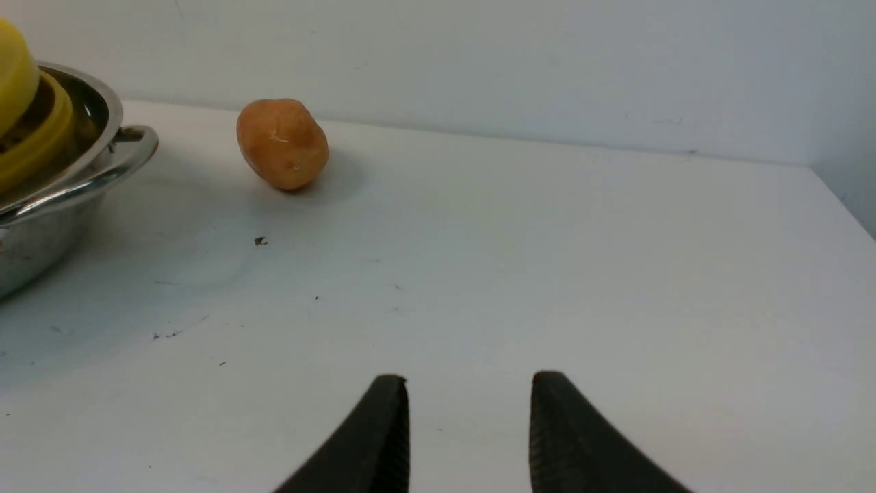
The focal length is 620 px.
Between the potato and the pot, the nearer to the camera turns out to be the pot.
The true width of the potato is 5.8 cm.
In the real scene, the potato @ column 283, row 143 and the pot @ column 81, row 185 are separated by 14.4 cm, point to point.
